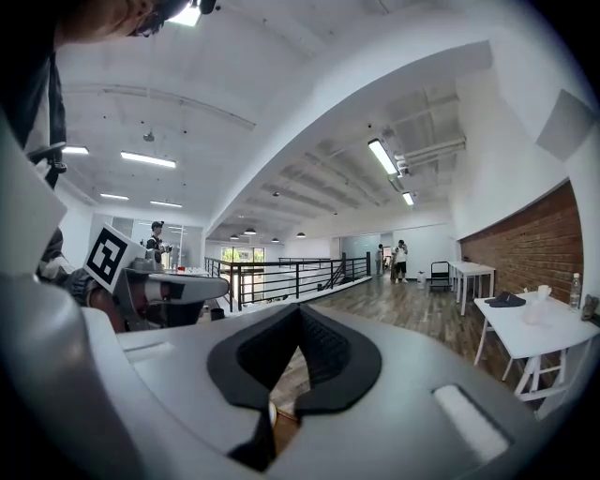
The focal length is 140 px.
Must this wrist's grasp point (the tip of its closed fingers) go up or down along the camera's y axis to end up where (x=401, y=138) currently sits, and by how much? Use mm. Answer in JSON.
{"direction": "up", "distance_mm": 1949}

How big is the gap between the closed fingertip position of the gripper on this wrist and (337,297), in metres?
3.924

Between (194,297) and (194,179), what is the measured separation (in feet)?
17.525

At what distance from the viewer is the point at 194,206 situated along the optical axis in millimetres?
5027

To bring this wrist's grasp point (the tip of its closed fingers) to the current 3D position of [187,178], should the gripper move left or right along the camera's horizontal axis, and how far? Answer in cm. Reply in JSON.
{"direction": "left", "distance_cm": 368.9}

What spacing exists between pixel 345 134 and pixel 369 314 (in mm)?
3464

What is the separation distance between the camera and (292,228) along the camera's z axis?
6.189 m

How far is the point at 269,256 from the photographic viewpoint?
566.1cm

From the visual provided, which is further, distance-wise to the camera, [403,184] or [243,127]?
[403,184]

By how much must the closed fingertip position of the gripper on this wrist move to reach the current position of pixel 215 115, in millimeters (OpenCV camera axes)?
(-1394, -2024, 1620)

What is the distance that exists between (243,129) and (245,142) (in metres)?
0.277

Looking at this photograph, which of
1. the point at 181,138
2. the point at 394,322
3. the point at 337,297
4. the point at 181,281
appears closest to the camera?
the point at 181,281

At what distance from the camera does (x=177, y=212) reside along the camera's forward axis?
4619 mm

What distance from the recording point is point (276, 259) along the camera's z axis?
570.4 centimetres

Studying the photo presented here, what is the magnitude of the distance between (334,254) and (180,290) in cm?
539.7

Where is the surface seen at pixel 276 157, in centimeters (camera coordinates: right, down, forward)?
(-24.4, -79.4, 135.7)

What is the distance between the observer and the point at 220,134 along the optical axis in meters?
2.343

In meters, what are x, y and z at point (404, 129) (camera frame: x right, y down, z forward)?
(1.936, -1.932, 1.895)

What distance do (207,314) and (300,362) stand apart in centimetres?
198.6

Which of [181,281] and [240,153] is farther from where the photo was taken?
[240,153]

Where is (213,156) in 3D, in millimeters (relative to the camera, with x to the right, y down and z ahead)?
(-2160, -1963, 2963)

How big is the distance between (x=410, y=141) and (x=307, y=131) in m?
2.647

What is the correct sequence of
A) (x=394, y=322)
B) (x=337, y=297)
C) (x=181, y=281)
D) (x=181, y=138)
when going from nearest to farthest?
(x=181, y=281) < (x=394, y=322) < (x=181, y=138) < (x=337, y=297)

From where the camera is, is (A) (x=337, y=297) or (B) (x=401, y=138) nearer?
(B) (x=401, y=138)

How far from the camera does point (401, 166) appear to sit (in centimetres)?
218.9

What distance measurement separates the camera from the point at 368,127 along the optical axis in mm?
2077

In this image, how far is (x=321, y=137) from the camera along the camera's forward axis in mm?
1076
